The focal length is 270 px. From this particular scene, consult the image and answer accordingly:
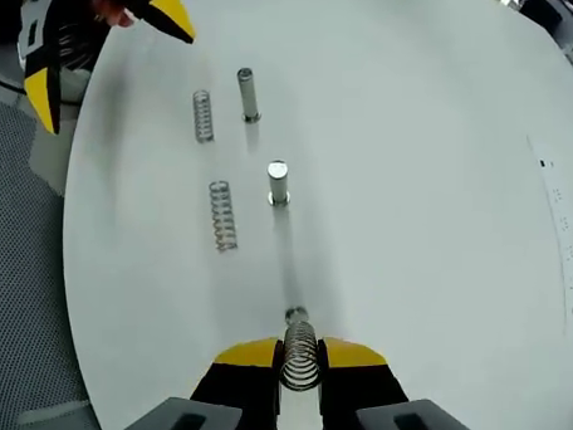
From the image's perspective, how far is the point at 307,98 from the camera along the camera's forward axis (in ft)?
0.773

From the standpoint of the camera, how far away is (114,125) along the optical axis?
0.749ft

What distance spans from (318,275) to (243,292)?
5.7cm

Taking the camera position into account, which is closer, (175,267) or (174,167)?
(175,267)

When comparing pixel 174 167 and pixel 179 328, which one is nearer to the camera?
pixel 179 328

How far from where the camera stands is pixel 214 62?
0.249 m

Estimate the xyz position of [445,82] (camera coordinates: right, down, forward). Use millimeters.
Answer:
(192, -164, 254)

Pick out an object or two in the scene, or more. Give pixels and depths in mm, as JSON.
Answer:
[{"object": "small steel coil spring", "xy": [302, 346], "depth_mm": 114}]

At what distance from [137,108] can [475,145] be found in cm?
36.4

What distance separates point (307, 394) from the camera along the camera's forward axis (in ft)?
0.553

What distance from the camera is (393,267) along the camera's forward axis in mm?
196

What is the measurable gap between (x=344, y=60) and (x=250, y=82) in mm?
137

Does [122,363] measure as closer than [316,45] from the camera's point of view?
Yes

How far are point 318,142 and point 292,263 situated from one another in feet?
0.343

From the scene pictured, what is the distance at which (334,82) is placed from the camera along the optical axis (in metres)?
0.242

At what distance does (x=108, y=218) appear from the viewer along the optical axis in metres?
0.202

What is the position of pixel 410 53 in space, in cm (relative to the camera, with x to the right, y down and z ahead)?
(15.3, -20.5, 26.3)

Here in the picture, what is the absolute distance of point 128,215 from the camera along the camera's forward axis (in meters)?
0.203
